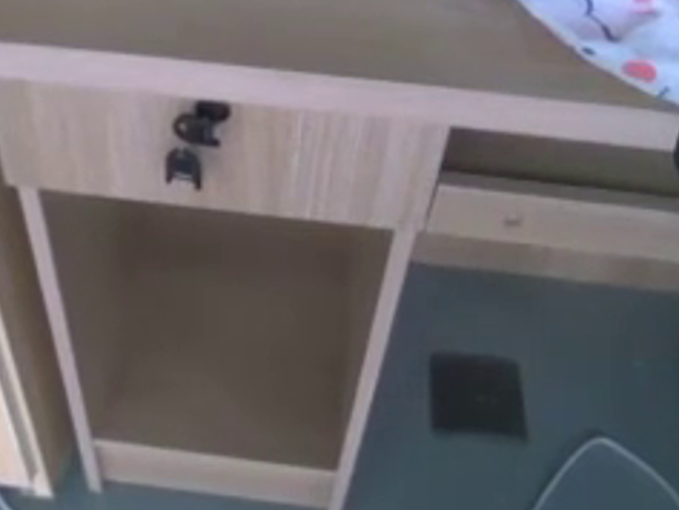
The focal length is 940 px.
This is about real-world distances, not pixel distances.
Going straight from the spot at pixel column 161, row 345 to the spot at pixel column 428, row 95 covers 567 millimeters.
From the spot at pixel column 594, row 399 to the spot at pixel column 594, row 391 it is 10 millimeters.
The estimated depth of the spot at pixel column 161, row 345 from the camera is 1000 millimeters.
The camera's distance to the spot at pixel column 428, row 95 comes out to 519 millimeters.
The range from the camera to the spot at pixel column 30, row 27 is 507 millimeters.
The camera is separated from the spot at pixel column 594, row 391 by 1167 millimeters.
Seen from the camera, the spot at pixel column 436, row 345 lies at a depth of 1172 millimeters.
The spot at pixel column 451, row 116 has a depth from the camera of 526 millimeters.
